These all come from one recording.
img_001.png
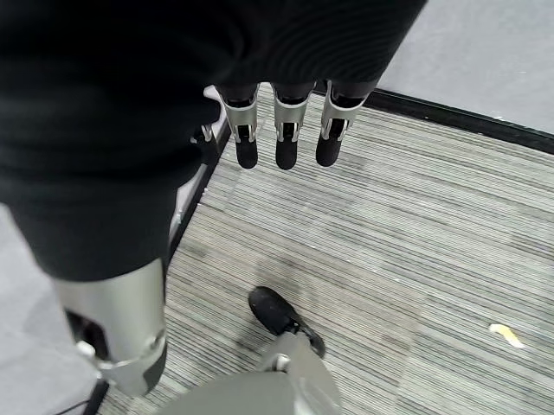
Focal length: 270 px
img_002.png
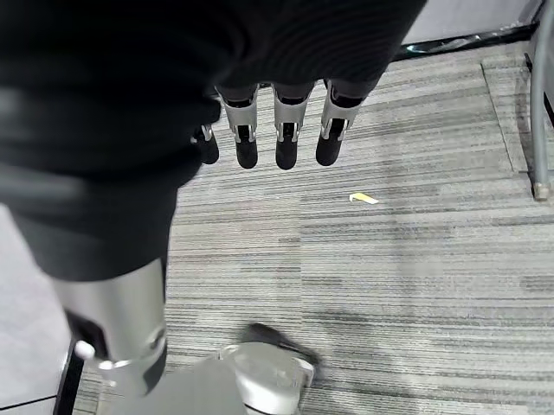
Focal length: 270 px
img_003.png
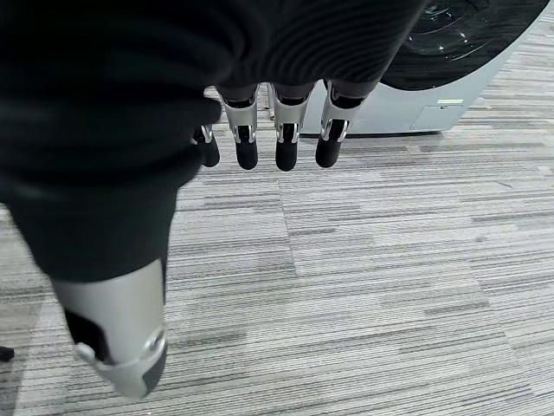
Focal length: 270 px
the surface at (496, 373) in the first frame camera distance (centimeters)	49.5
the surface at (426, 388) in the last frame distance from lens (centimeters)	55.4
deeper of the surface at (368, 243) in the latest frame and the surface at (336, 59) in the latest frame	surface at (368, 243) in the latest frame
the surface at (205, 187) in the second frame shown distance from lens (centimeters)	76.6
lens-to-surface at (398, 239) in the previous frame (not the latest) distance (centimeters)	58.7
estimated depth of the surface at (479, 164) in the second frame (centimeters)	59.3
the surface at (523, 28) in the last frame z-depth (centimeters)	61.5
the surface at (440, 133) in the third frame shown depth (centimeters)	96.6
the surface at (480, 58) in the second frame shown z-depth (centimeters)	66.9
